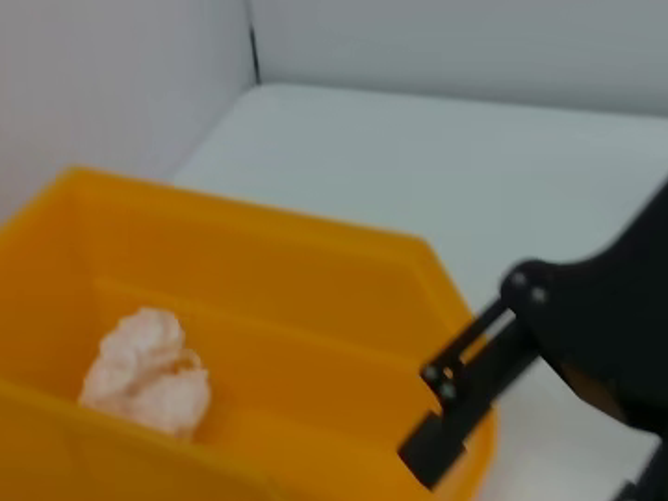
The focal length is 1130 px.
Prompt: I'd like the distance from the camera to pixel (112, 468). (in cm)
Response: around 40.8 centimeters

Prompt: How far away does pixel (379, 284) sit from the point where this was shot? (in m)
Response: around 0.470 meters

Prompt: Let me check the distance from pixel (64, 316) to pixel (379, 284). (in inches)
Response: around 6.1 inches

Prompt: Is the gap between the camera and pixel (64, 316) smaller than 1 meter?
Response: yes

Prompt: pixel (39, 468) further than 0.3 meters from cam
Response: yes

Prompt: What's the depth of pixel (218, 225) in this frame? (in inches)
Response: around 19.3 inches

